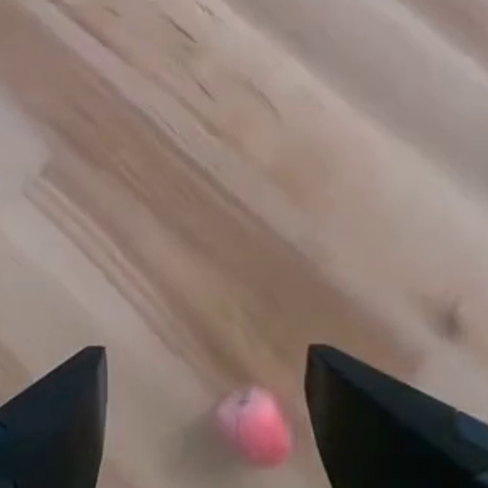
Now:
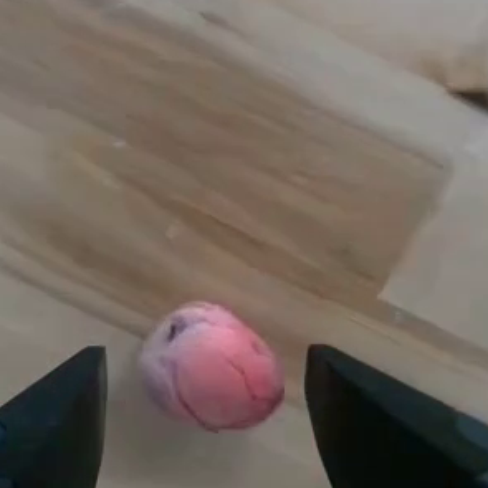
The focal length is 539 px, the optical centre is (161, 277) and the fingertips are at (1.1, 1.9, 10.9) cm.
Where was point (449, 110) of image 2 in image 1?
[425, 330]
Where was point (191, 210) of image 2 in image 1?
[277, 345]
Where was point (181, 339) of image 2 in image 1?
[249, 405]
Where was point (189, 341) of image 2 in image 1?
[254, 407]
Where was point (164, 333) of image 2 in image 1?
[236, 399]
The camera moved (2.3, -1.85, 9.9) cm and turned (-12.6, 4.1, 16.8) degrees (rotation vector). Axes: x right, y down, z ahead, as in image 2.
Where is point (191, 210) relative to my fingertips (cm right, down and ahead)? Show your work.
In image 1: (277, 345)
Lens distortion: small
Without the rotation = (277, 345) rotated by (12.6, -4.1, -16.8) degrees = (235, 197)
Disparity in x = 235 - 191 = 44 px
Pixels from centre = 235 - 161 = 74 px
Depth = (focal length · move right - pixels from centre · move ahead) / disparity = (539 · 2.3 - 74 · 9.9) / 44 = (1239.7 - 732.6) / 44 = 507.1 / 44 = 11.5 cm
Right of the camera = (x - centre x) · depth / focal length = (191 - 161) · 11.5 / 539 = 0.6 cm
Down from the camera = (y - centre y) · depth / focal length = (210 - 277) · 11.5 / 539 = -1.4 cm
Offset = (right, down, depth) - fingertips = (0.6, -1.4, 11.5) - (1.1, 1.9, 10.9) = (-0.5, -3.3, 0.6) cm
Is that point where the fingertips would close? no
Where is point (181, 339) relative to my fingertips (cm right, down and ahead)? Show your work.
In image 1: (249, 405)
Lens distortion: small
Without the rotation = (249, 405) rotated by (12.6, -4.1, -16.8) degrees = (224, 261)
Disparity in y = 261 - 339 = -78 px
Pixels from centre = 261 - 277 = -16 px
Depth = (focal length · move down - pixels from centre · move ahead) / disparity = (539 · (-1.85) - (-16) · 9.9) / (-78) = (-997.15 - (-158.4)) / (-78) = -838.75 / (-78) = 10.8 cm
Right of the camera = (x - centre x) · depth / focal length = (181 - 161) · 10.8 / 539 = 0.4 cm
Down from the camera = (y - centre y) · depth / focal length = (339 - 277) · 10.8 / 539 = 1.2 cm
Offset = (right, down, depth) - fingertips = (0.4, 1.2, 10.8) - (1.1, 1.9, 10.9) = (-0.7, -0.7, -0.1) cm
Is that point where the fingertips would close? yes
